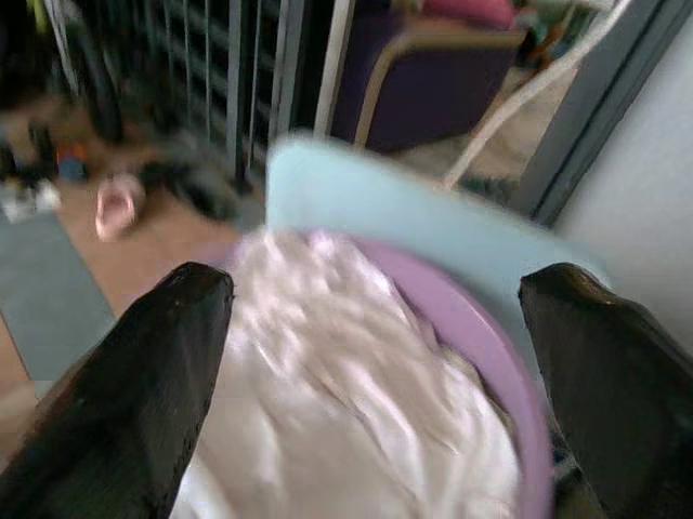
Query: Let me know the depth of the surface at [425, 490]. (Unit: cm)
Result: About 30.7 cm
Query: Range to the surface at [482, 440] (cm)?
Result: About 33.4 cm
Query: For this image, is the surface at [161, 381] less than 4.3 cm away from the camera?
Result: No
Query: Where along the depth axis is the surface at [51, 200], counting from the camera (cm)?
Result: About 122.9 cm
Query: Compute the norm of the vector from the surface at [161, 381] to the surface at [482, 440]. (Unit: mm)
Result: About 323 mm
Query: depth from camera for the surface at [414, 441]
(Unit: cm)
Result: About 32.8 cm
